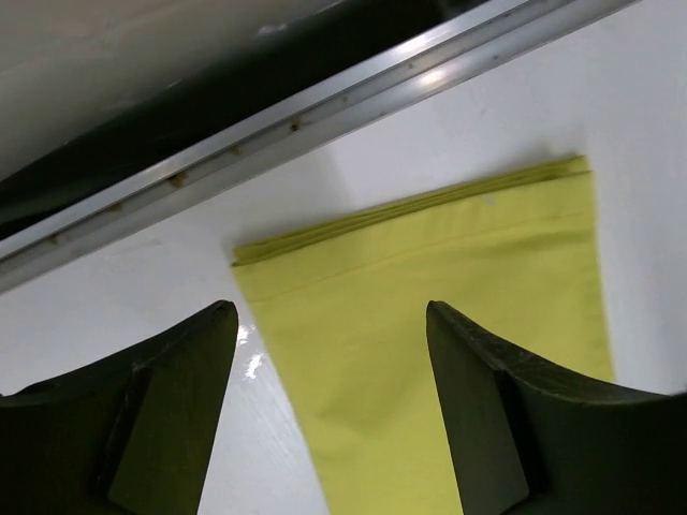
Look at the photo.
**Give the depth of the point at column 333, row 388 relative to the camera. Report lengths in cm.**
Somewhere near 25.0 centimetres.

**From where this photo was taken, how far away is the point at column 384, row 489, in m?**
Looks like 0.274 metres.

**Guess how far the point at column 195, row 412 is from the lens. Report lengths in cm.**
That's 10.9 centimetres.

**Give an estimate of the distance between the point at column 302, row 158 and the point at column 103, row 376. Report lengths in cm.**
I'd say 15.2 centimetres.

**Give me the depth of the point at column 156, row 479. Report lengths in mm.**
Around 87 millimetres.

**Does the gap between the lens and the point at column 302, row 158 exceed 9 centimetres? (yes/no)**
yes

